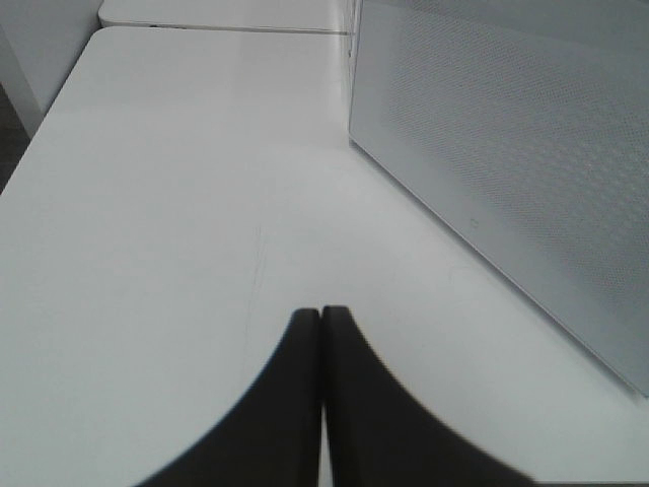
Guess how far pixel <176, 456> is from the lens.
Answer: The camera is 34.3 cm from pixel <176, 456>.
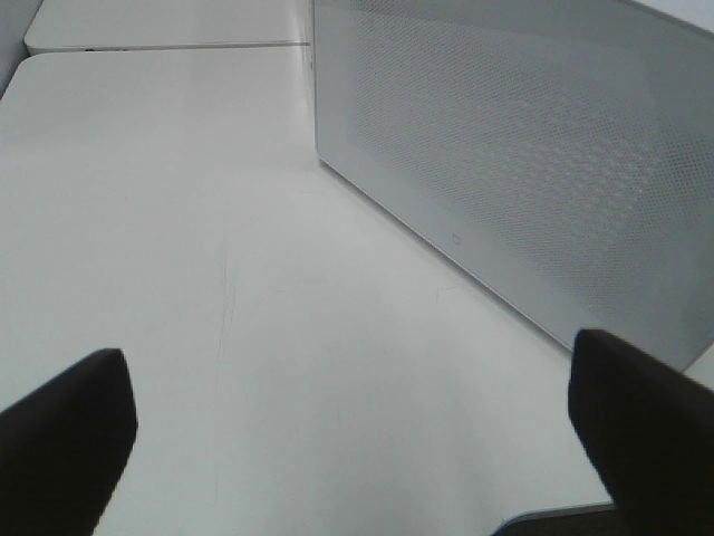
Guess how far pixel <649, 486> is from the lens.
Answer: The camera is 9.5 cm from pixel <649, 486>.
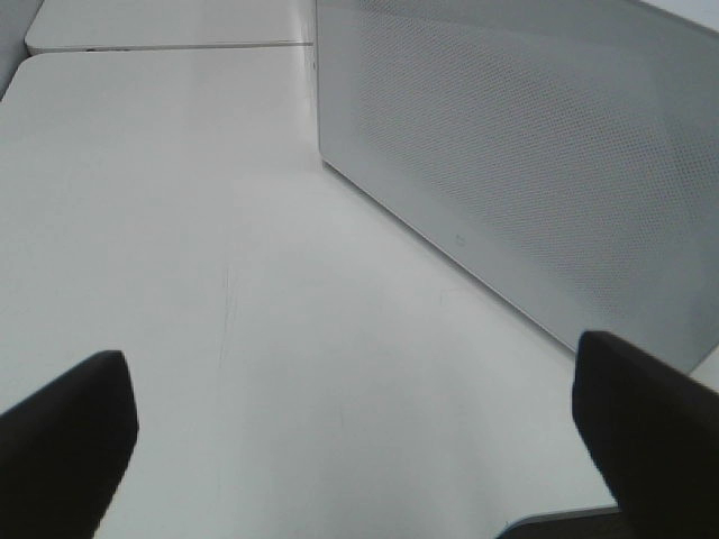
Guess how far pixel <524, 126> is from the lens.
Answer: The camera is 33.6 cm from pixel <524, 126>.
